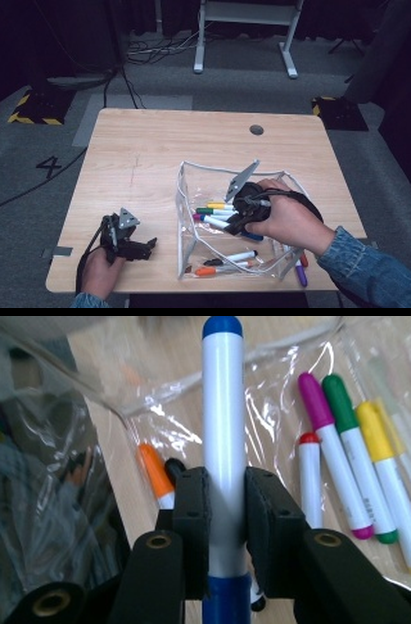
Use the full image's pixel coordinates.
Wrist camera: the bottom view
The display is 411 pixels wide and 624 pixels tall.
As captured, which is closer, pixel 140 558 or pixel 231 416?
pixel 140 558

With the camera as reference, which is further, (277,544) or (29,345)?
(29,345)

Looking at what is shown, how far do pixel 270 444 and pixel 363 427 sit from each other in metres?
0.069

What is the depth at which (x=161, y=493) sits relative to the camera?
0.236 m

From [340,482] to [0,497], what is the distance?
0.993 ft

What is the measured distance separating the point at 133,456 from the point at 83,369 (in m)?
0.093

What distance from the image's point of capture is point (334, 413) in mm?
232

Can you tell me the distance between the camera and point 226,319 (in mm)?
132

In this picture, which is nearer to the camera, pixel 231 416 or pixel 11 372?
pixel 231 416

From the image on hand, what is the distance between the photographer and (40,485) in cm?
29.0

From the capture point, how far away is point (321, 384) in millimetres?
240

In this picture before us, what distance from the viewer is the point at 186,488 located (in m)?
0.093

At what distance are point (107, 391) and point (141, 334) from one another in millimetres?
59

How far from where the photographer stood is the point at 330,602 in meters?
0.056

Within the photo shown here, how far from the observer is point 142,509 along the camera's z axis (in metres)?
0.249

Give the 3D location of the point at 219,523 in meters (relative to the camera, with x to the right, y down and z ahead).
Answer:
(0.005, 0.019, 0.106)

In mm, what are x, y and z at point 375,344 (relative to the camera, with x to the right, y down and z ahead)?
(138, -103, 247)
